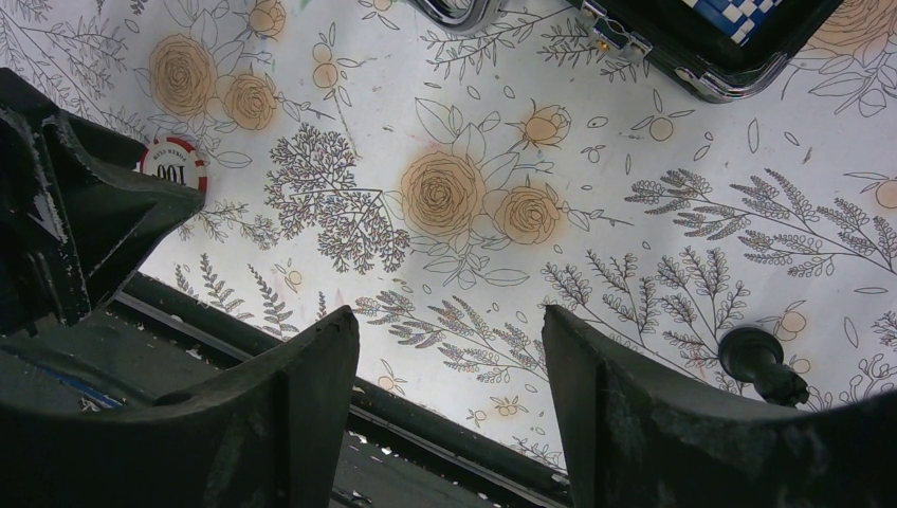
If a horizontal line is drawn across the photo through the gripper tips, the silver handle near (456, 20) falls above it.
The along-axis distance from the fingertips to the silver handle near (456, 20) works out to 12 centimetres.
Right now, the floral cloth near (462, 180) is 8 centimetres from the gripper tips.
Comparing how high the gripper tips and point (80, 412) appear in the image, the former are higher.
